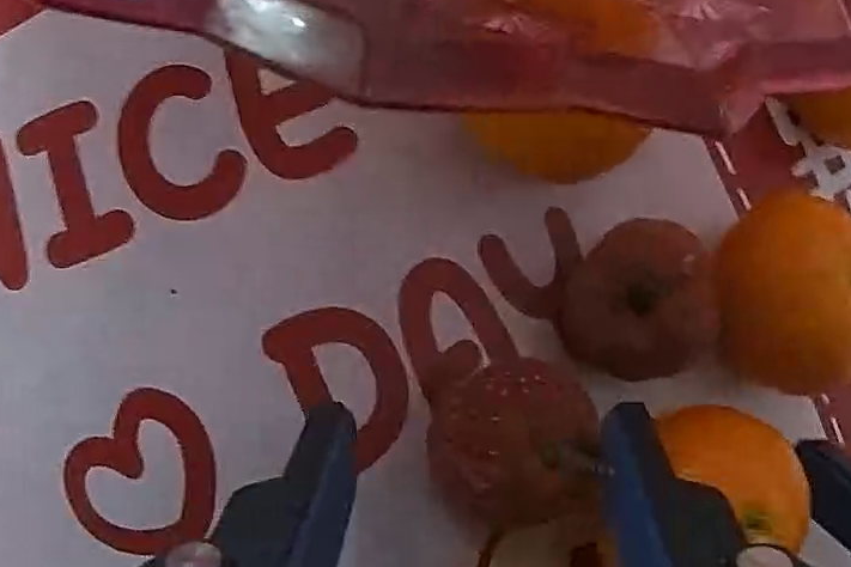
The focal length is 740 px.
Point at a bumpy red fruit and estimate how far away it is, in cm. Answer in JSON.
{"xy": [509, 446], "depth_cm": 12.2}
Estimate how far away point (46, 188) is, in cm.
12.5
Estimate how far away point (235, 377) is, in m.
0.13
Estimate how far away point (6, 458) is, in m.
0.11
